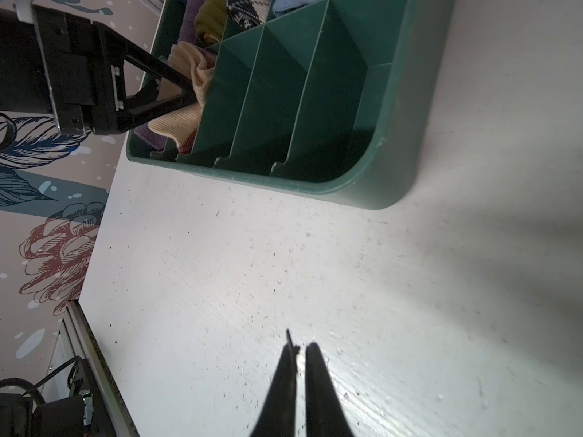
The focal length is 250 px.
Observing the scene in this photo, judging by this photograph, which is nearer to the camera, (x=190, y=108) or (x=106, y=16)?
(x=190, y=108)

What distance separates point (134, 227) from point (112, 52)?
357mm

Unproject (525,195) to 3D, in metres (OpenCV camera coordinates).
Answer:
(0.126, -0.012, 0.126)

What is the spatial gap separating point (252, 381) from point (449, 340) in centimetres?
16.7

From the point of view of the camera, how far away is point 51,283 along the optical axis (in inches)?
23.42

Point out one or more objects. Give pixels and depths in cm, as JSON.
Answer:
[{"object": "desk", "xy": [216, 265], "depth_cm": 28.3}]

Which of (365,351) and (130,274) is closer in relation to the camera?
(365,351)

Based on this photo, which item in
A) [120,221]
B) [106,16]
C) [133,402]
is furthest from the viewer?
[106,16]

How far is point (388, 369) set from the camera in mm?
155

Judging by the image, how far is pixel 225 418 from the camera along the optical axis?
236 millimetres

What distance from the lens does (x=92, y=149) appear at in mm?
597

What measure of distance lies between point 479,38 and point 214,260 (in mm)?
294

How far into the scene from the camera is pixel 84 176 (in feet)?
1.963

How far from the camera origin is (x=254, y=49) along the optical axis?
8.21 inches

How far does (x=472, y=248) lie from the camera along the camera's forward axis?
0.452 feet

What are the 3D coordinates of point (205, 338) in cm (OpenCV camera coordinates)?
(-9.3, 12.3, 27.3)

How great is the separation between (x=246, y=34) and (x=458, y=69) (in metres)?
0.157

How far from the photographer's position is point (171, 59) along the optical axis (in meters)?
0.225
